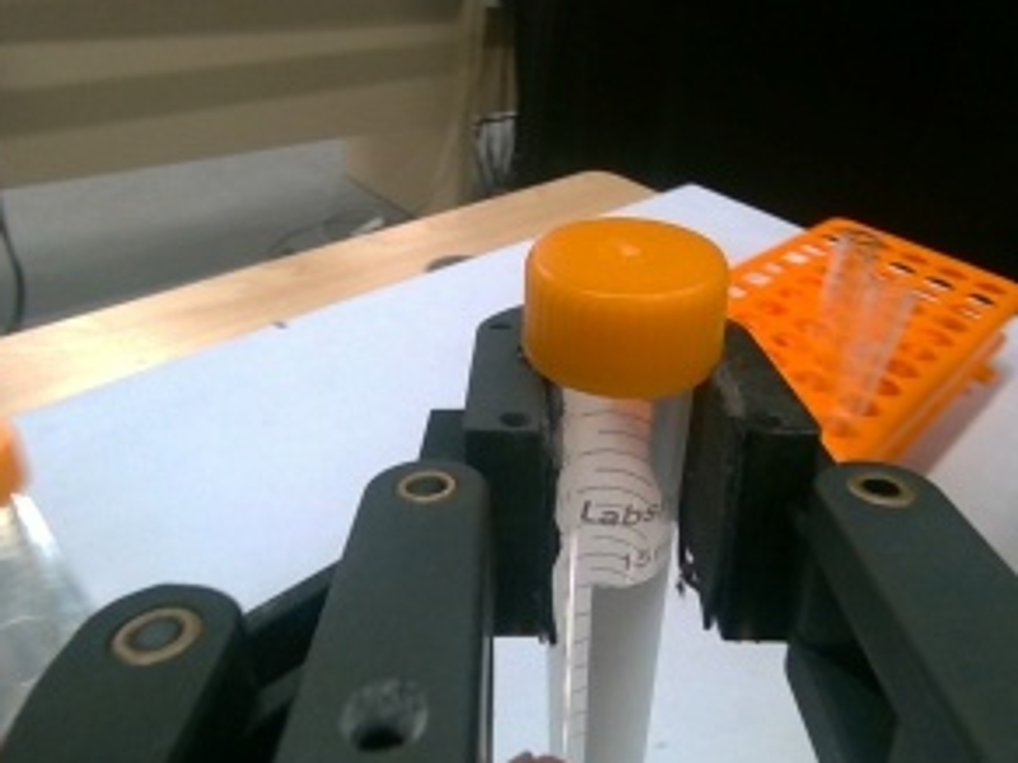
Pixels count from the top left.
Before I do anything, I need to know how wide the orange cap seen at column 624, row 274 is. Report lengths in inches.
0.9 in
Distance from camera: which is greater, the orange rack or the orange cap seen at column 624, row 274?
the orange rack
